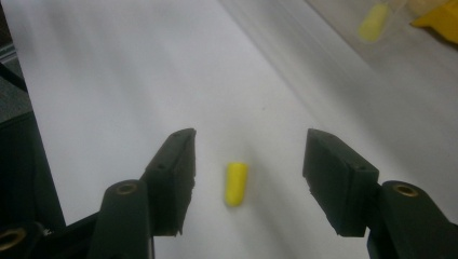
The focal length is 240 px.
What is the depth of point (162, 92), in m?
0.17
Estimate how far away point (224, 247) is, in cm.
13.3
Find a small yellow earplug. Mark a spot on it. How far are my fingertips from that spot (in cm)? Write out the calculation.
Where the fingertips would meet: at (247, 143), depth ~ 11.2 cm
Small yellow earplug: at (236, 182), depth ~ 13.3 cm
Forward = object depth - fingertip depth = 13.3 - 11.2 = 2.1 cm
Right of the fingertips ~ -0.5 cm
Down from the fingertips ~ 2.4 cm
Distance = sqrt(forward**2 + right**2 + down**2) = sqrt(2.1**2 + (-0.5)**2 + 2.4**2) = 3.2 cm
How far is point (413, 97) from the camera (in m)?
0.16
